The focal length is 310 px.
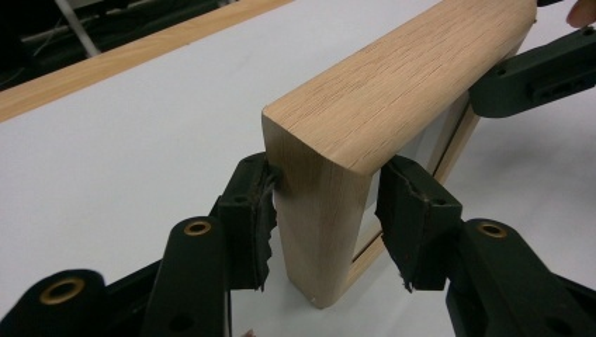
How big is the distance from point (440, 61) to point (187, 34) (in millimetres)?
390

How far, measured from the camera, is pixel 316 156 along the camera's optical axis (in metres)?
0.073

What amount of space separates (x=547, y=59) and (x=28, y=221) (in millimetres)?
302

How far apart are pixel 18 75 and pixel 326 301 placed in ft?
5.825

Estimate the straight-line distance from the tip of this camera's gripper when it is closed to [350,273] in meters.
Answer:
0.069

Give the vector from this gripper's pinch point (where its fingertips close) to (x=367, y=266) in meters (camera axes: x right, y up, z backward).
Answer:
(0.031, -0.049, -0.063)

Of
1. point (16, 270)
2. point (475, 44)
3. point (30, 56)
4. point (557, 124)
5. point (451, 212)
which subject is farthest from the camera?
point (30, 56)

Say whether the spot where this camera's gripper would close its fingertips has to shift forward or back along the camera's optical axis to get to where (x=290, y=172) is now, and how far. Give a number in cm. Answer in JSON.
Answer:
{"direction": "back", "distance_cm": 2.6}

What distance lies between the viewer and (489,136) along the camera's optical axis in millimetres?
239

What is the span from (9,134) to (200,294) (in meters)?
0.320

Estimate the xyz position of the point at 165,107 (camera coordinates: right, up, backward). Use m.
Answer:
(-0.121, 0.056, -0.277)

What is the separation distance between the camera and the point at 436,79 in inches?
3.48

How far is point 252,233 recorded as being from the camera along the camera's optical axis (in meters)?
0.074

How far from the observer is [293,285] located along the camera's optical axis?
0.569ft

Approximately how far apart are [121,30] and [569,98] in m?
2.042

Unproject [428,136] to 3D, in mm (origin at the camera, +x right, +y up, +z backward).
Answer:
(49, 12, -115)

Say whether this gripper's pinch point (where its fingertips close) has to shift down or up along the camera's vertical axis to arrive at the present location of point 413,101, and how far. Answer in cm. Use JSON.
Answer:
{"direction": "up", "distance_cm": 2.6}

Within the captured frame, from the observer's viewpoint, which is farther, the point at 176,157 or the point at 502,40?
the point at 176,157

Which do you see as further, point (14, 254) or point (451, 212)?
point (14, 254)

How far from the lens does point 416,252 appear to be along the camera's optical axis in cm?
7.2

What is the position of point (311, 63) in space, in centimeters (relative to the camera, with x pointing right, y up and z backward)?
(1.3, 10.7, -31.1)

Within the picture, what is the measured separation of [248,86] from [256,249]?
24.1 cm

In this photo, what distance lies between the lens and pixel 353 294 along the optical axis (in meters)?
0.169

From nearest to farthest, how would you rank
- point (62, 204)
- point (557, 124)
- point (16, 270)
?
1. point (16, 270)
2. point (62, 204)
3. point (557, 124)

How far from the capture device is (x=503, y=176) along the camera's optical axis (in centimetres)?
21.5

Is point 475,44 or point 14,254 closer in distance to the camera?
point 475,44

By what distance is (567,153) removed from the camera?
0.738 ft
